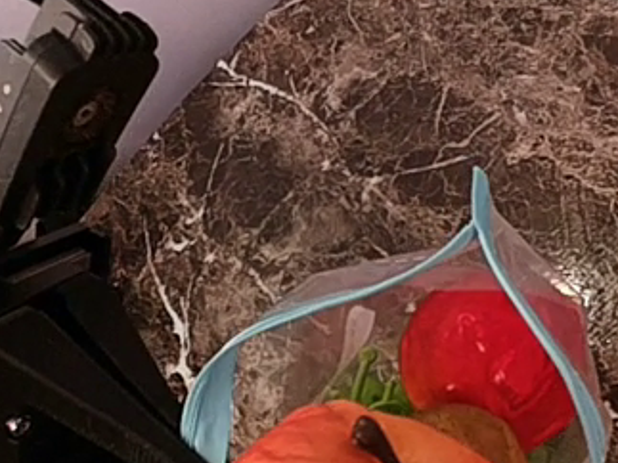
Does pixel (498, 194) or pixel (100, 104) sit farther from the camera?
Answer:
pixel (498, 194)
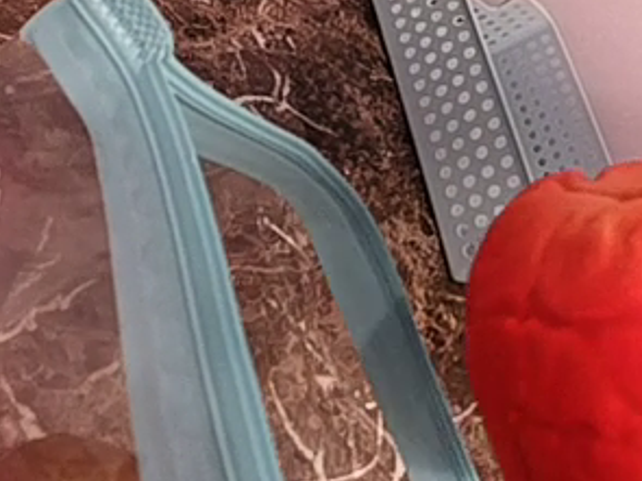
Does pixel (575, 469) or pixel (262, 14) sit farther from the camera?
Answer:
pixel (262, 14)
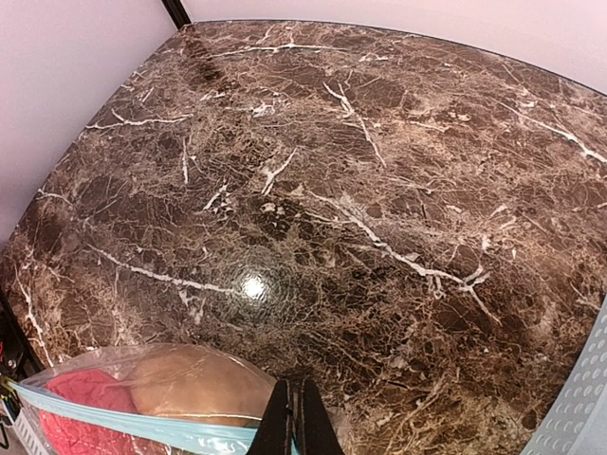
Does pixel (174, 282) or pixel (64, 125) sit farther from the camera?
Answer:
pixel (64, 125)
